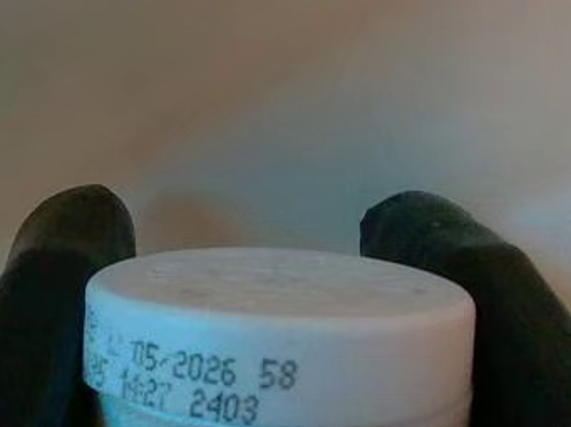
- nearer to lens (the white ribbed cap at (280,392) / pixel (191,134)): the white ribbed cap at (280,392)
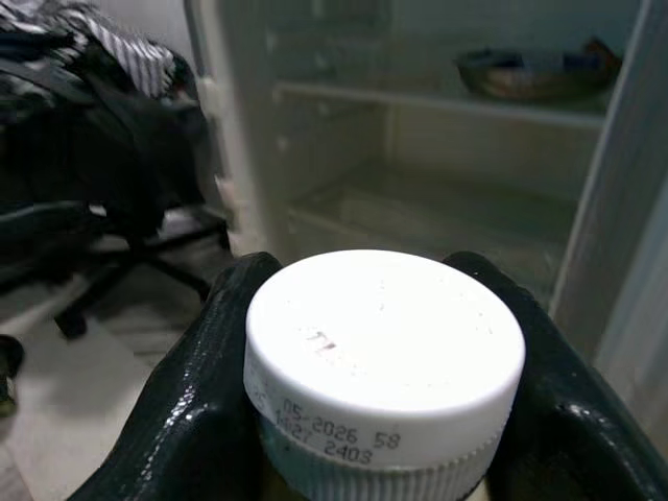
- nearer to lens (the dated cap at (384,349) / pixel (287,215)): the dated cap at (384,349)
